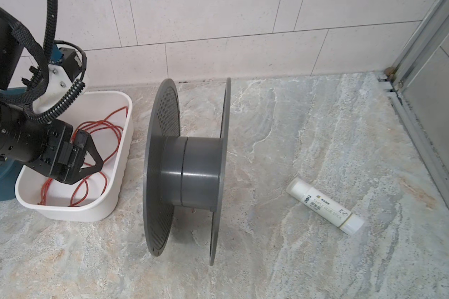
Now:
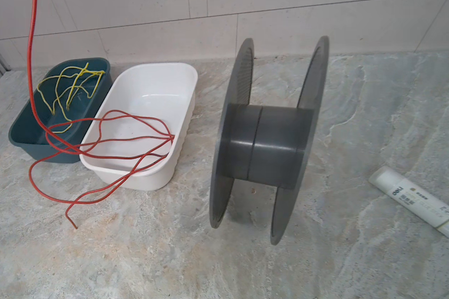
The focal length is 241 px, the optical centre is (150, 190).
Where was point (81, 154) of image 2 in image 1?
[17, 191]
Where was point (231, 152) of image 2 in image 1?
[163, 182]
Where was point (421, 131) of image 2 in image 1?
[320, 143]
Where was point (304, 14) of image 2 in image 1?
[222, 44]
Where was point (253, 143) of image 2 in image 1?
[181, 172]
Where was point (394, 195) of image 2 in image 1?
[306, 203]
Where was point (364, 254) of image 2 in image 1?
[289, 258]
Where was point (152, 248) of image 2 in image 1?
[101, 281]
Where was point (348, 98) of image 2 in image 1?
[265, 117]
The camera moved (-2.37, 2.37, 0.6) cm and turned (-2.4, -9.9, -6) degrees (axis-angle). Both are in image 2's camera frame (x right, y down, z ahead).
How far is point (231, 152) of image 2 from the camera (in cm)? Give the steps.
In image 1: (163, 182)
Lens distortion: small
With the camera's turn undone = (163, 182) rotated by (2.4, 9.9, 6) degrees = (207, 175)
Parallax in x = 207 - 231 = -24 px
Pixels from centre = 207 - 150 = 57 px
Depth = (focal length * move right - pixels from centre * move ahead) / parallax = (241 * (-2.37) - 57 * 0.6) / (-24) = (-571.17 - 34.2) / (-24) = -605.37 / (-24) = 25.2 cm
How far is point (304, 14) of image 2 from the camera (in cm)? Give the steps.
In image 1: (222, 44)
Lens distortion: small, but non-square pixels can throw off triangulation
Depth by eye ~ 44.6 cm
